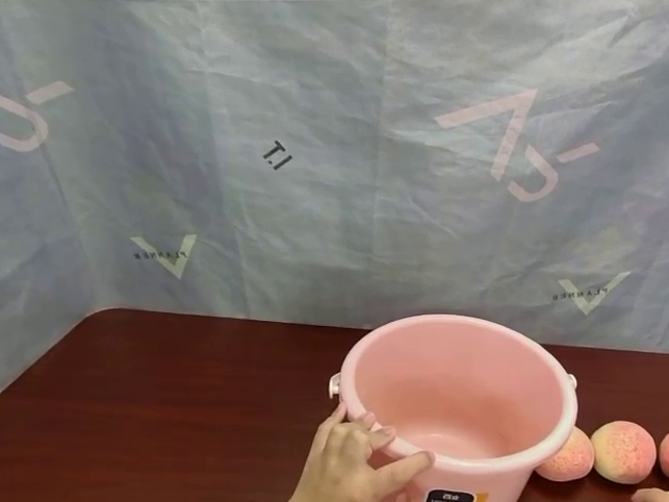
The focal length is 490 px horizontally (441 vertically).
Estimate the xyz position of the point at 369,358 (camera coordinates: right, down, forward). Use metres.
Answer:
(0.038, 0.130, 0.531)

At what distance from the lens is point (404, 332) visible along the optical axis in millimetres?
517

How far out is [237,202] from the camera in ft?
2.242

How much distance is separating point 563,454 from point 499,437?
87mm

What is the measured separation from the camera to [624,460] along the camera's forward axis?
47.9cm

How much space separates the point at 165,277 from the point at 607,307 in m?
0.685

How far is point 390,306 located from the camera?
0.748 metres

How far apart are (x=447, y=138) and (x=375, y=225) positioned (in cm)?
15.7

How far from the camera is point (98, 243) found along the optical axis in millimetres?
790

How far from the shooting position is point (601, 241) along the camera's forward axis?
0.631 m

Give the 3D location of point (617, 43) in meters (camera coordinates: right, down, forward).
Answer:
(0.288, -0.237, 0.478)

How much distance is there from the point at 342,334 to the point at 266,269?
0.181 metres

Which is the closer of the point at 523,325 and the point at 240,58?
the point at 240,58

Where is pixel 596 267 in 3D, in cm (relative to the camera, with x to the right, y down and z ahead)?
(37.4, 2.5, 65.5)

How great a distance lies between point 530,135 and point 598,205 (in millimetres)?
150

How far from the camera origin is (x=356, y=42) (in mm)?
535

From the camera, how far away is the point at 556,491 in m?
0.502

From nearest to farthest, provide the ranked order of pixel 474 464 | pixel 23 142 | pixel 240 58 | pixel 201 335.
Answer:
pixel 474 464
pixel 240 58
pixel 23 142
pixel 201 335

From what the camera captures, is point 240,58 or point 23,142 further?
point 23,142

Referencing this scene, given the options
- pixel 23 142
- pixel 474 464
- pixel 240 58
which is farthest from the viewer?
pixel 23 142

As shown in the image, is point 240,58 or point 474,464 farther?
point 240,58

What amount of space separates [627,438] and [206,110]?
2.086 feet

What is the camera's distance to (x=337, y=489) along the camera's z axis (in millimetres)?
347
